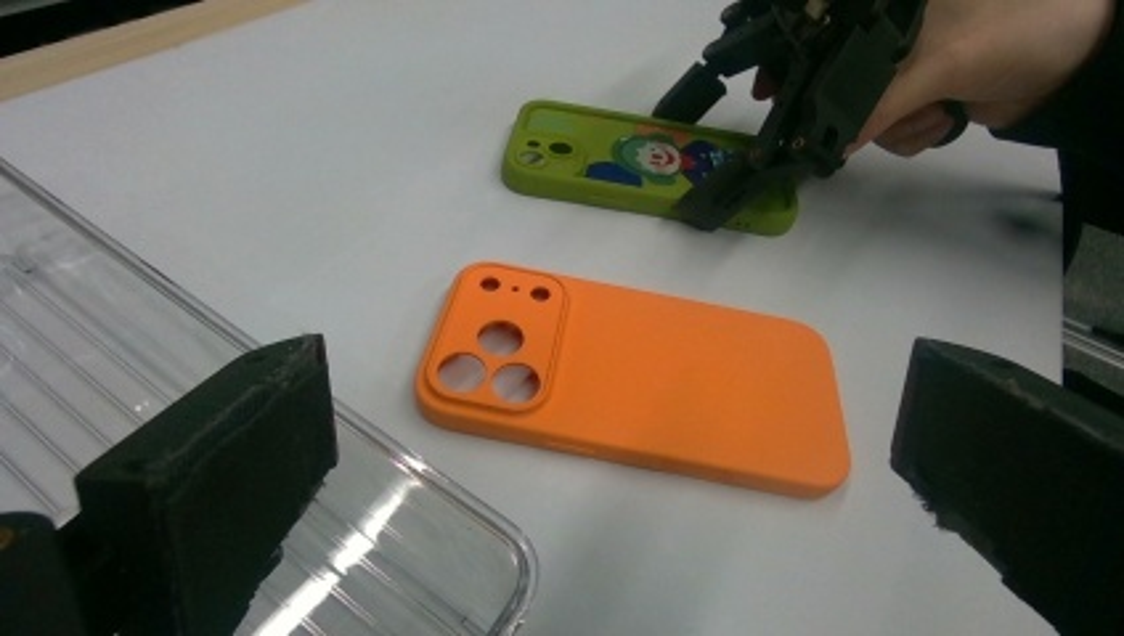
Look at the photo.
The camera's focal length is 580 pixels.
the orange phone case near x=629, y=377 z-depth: 0.210 metres
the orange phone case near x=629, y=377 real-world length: 0.152 metres
